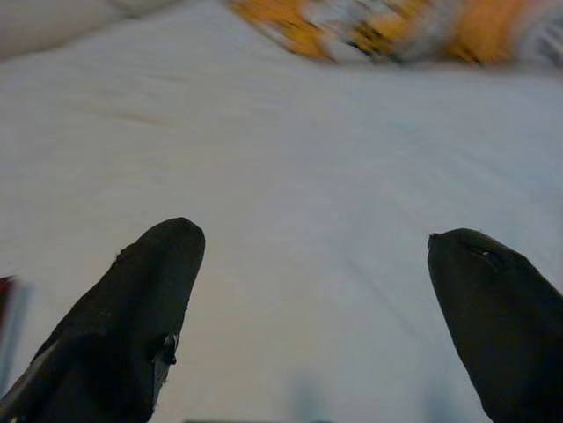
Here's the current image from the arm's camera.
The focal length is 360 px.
From this vantage point, how far off is the point at [300, 366]?
9.9 in
Depth of the point at [429, 216] from the viewer?
12.4 in
Need depth of the point at [267, 129] from the camera.
17.9 in
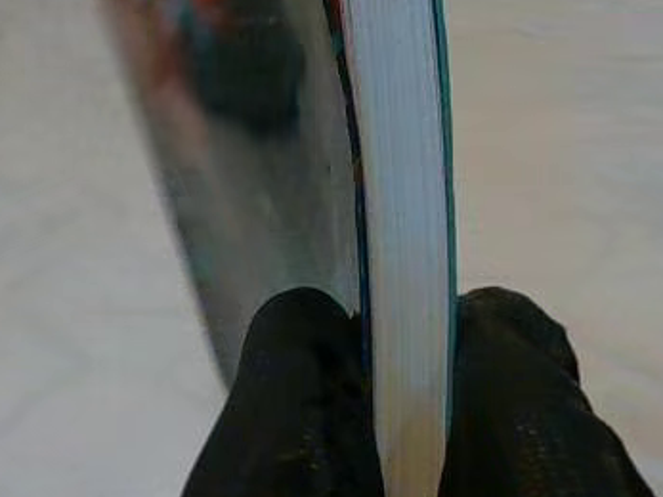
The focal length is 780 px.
From this vantage point, how far off is the point at [453, 463]?
2.7 in
Depth of the point at [201, 475] from the viewer?
2.6 in
Need depth of the point at [224, 438] from the camera.
2.6 in
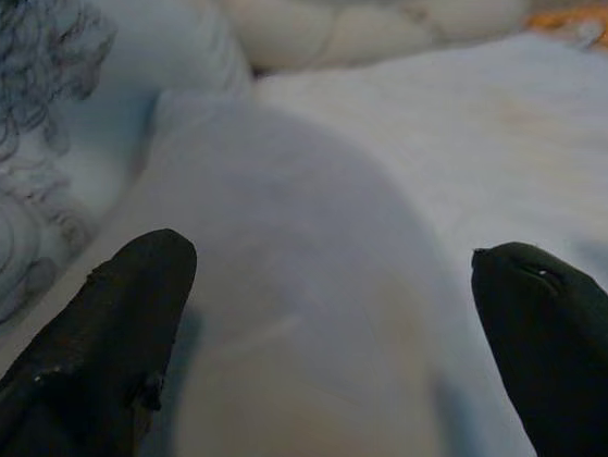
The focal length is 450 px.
From this vantage point, how far off is the point at [315, 97]?
33.4 in
Depth of the point at [144, 75] from the viewer?
13.3 in
Need depth of the point at [22, 181] from the camera.
8.0 in
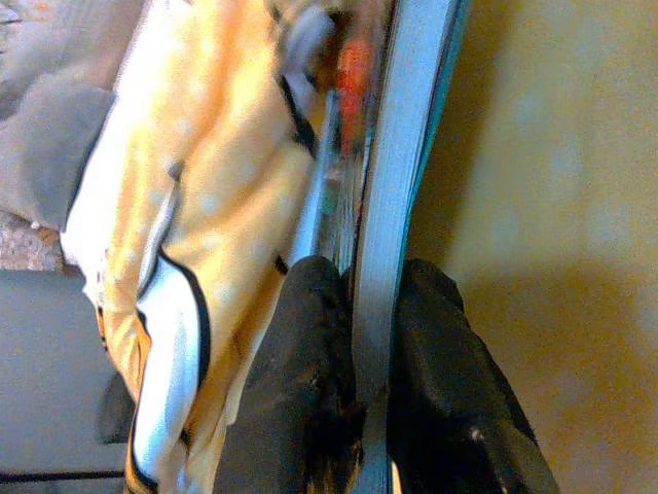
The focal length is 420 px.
From this vantage point, how far off is the point at [143, 467]?
8.0 in
Depth of the point at [395, 57] from the viewer?
2.7 in
Need depth of the point at [272, 392] from the camera.
2.4 in
